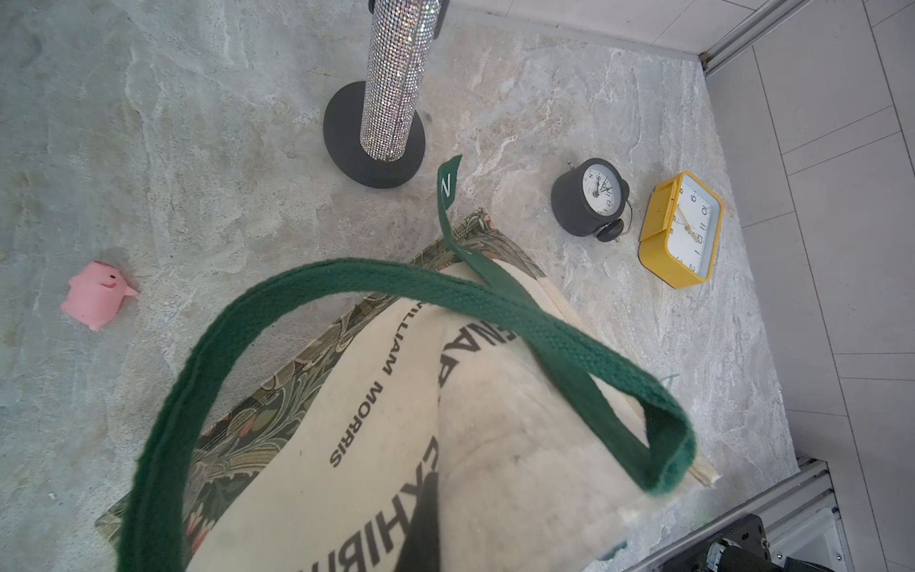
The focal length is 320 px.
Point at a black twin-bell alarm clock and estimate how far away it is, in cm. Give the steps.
Position in the image: (589, 197)
Endpoints: (551, 192), (626, 203)
Size in the image = sqrt((626 - 551)^2 + (203 - 192)^2) = 76 px
Actual size ≈ 9.5 cm
Depth = focal length * actual size / size in the image = 320 * 9.5 / 76 = 40.0 cm
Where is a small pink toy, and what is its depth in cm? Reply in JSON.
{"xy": [100, 289], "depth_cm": 24.8}
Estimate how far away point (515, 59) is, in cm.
44.9
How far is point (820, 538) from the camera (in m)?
0.512
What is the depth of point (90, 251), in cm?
26.6
